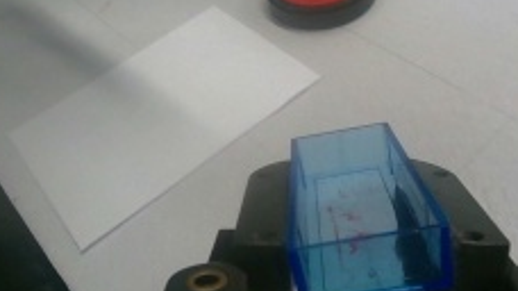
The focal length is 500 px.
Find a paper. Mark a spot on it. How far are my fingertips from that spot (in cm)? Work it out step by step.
Where the fingertips would meet: pixel (342, 203), depth ~ 11.2 cm
Paper: pixel (114, 144), depth ~ 26.3 cm
Ahead = object depth - fingertip depth = 26.3 - 11.2 = 15.1 cm
Right of the fingertips ~ -10.9 cm
Down from the fingertips ~ -2.2 cm
Total distance = sqrt(ahead**2 + right**2 + down**2) = sqrt(15.1**2 + (-10.9)**2 + (-2.2)**2) = 18.8 cm
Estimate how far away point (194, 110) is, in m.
0.269
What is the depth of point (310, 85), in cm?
26.7
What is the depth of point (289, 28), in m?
0.298
